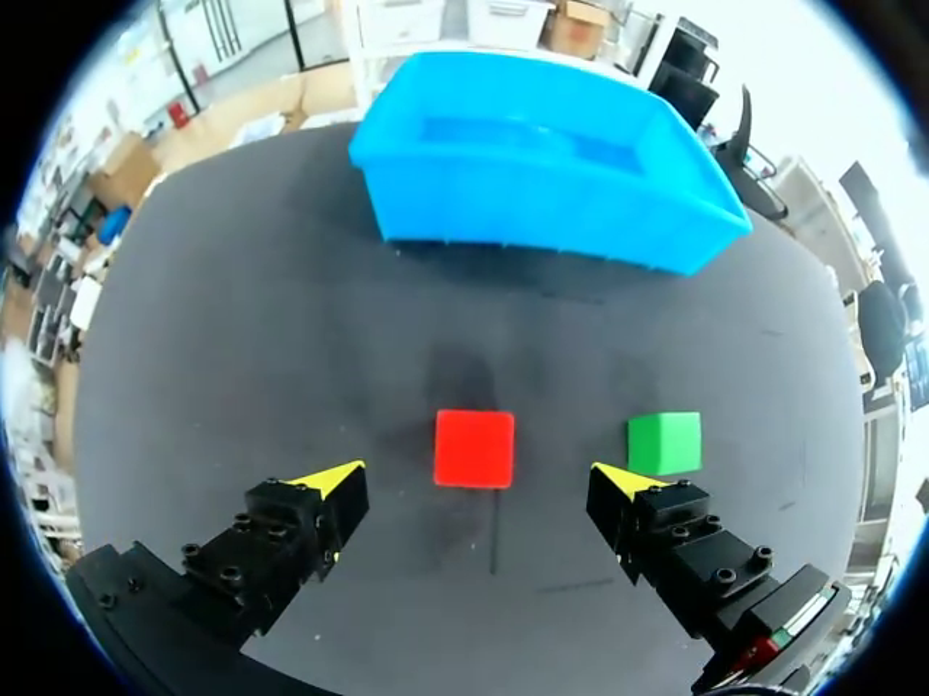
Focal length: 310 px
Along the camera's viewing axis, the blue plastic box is 10.8 cm out.
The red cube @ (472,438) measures 2.9 cm across.
